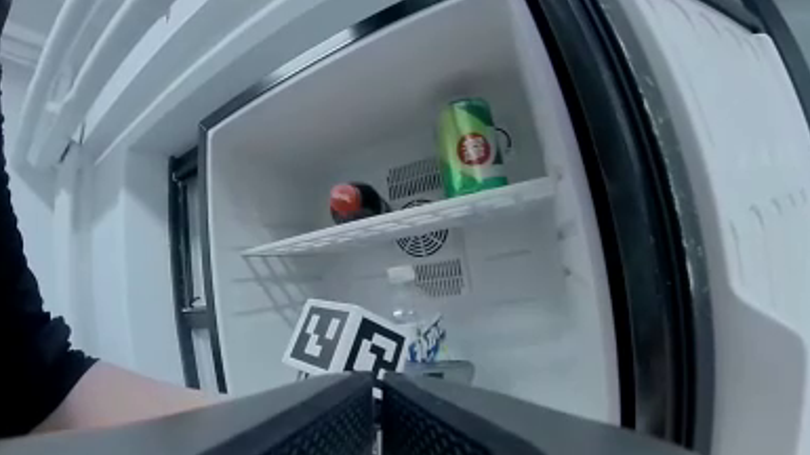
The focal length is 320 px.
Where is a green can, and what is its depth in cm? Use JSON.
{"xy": [468, 135], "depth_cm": 29.7}
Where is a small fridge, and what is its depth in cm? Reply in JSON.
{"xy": [659, 274], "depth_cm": 12.3}
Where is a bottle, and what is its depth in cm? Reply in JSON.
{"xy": [350, 199], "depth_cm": 31.4}
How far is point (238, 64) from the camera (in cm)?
101.2
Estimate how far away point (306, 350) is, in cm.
25.1
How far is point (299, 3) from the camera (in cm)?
87.7
